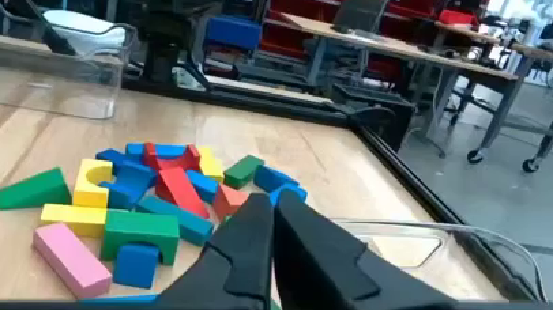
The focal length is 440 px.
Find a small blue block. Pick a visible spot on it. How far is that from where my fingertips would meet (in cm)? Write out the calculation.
Where the fingertips would meet: pixel (272, 209), depth ≈ 10.9 cm
Small blue block: pixel (136, 260), depth ≈ 33.0 cm
Forward = object depth − fingertip depth = 33.0 − 10.9 = 22.1 cm
Right of the fingertips ≈ -8.0 cm
Down from the fingertips ≈ 7.6 cm
Distance = √(forward² + right² + down²) = √(22.1² + (-8.0)² + 7.6²) = 24.7 cm
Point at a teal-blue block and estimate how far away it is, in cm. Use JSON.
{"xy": [196, 227], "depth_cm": 39.7}
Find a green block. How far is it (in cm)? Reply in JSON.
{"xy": [42, 188], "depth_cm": 39.3}
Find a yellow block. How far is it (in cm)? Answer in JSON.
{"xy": [87, 195], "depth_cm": 38.2}
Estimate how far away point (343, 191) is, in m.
0.568
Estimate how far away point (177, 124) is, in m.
0.649
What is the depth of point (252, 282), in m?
0.063
